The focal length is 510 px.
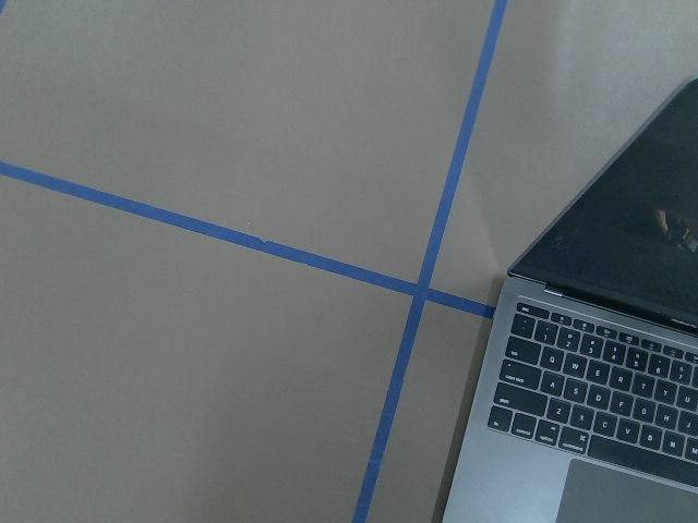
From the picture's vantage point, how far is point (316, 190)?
415 millimetres

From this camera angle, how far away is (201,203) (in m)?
0.41

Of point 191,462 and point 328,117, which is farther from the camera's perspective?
point 328,117

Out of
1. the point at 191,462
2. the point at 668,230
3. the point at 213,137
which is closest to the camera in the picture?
the point at 668,230

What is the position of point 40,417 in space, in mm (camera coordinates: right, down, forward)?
(-235, 118, 385)

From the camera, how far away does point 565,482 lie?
0.39m

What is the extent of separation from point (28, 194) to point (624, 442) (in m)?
0.51

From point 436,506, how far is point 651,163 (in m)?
0.29

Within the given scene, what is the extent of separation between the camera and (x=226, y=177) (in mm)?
412

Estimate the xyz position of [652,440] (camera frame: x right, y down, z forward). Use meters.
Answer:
(0.240, 0.140, 0.398)

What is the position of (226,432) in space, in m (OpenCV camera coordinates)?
(-0.095, 0.130, 0.391)

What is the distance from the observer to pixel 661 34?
1.463ft

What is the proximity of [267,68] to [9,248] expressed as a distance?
252mm

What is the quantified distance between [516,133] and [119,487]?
0.42 m

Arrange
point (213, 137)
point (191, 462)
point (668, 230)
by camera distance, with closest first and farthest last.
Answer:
point (668, 230) < point (191, 462) < point (213, 137)

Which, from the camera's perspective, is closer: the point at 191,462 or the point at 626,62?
the point at 191,462

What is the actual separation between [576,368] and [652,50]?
0.29m

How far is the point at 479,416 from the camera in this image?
396 millimetres

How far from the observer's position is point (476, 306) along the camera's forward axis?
41.2 cm

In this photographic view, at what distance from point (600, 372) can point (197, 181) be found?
35.8 centimetres

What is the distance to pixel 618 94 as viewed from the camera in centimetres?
43.8

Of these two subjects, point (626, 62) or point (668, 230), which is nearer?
point (668, 230)

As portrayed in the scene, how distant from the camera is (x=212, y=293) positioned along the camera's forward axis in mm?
402
